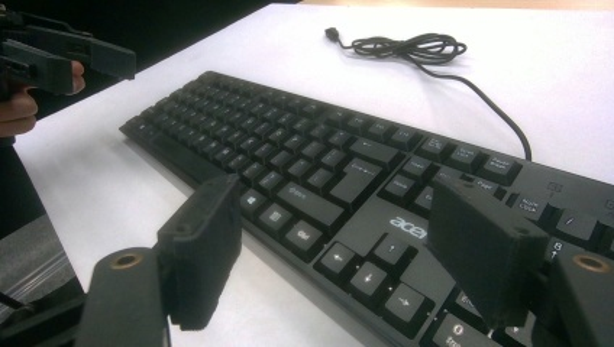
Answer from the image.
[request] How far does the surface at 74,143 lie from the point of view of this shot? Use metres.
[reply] 0.368 m, roughly.
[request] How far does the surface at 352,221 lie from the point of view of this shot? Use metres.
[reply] 0.176 m, roughly.
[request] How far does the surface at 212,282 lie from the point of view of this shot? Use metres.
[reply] 0.073 m, roughly.
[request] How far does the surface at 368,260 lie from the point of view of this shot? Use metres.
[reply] 0.158 m, roughly.
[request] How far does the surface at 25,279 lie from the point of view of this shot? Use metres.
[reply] 1.100 m, roughly.
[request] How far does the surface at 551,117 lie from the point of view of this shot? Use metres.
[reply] 0.225 m, roughly.
